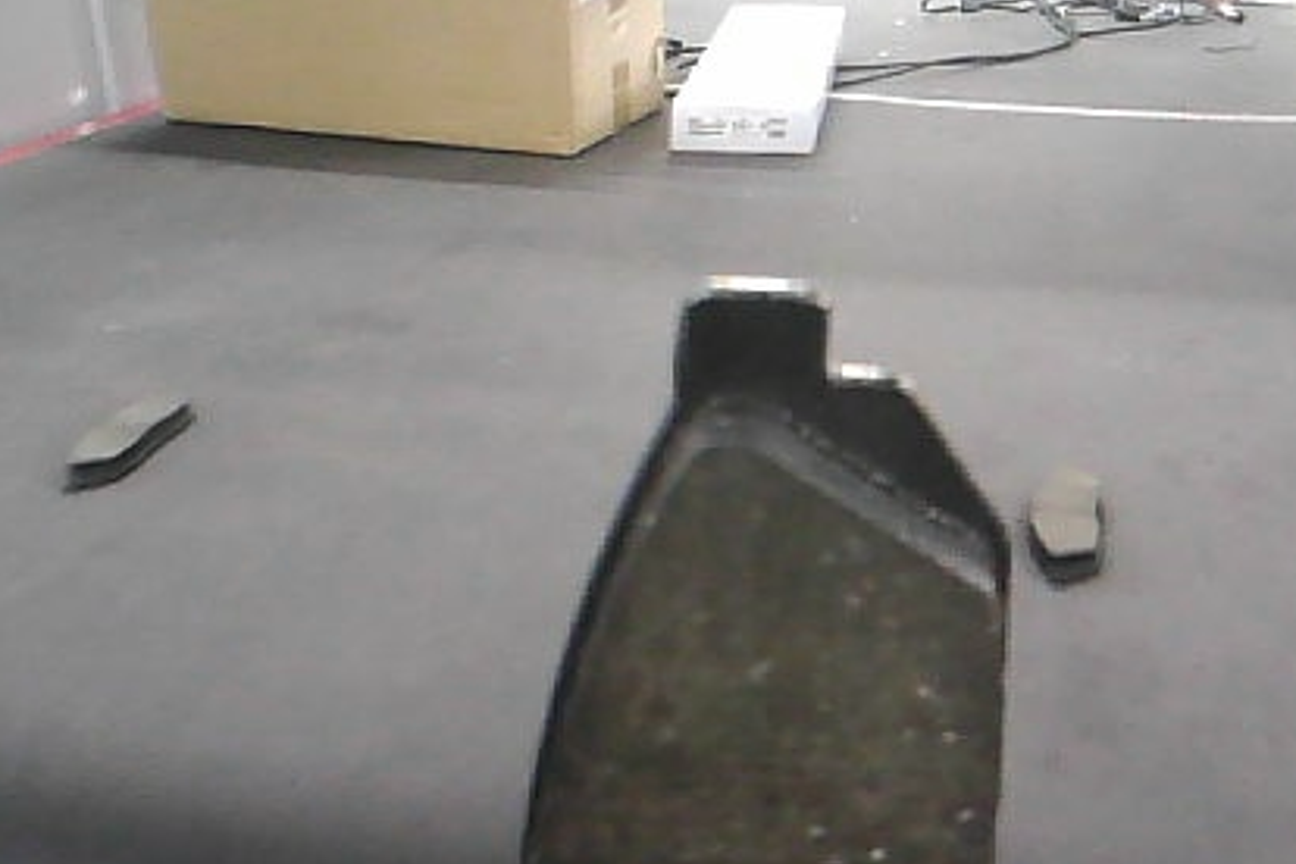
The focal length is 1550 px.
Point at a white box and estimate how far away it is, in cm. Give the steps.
Position in the image: (759, 86)
Edges: (689, 75), (829, 82)
Size in pixels = √((829 − 689)² + (82 − 75)²) = 140 px
True size ≈ 14.3 cm
Depth = focal length × true size / size in pixels = 1550 × 14.3 / 140 = 158.3 cm
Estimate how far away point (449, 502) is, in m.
0.818
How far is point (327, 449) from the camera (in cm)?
87.5
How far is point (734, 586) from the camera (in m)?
0.118
